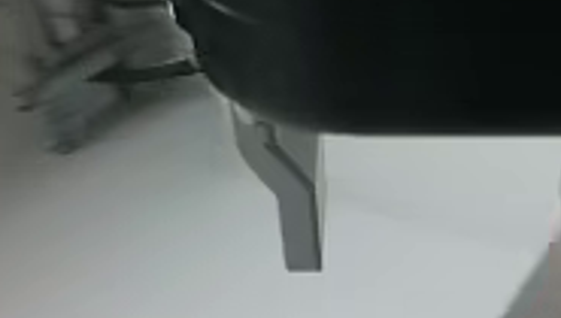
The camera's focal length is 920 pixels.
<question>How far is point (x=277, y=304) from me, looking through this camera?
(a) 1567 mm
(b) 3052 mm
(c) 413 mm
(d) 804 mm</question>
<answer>(a) 1567 mm</answer>
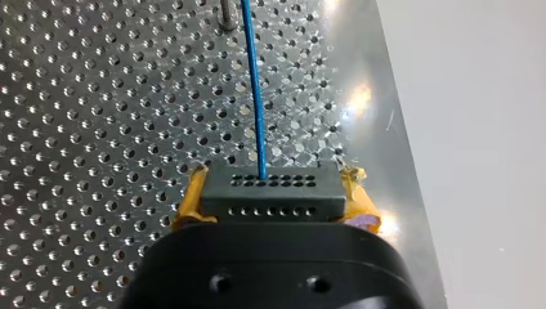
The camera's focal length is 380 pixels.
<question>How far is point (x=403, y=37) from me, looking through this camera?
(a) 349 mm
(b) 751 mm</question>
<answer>(a) 349 mm</answer>
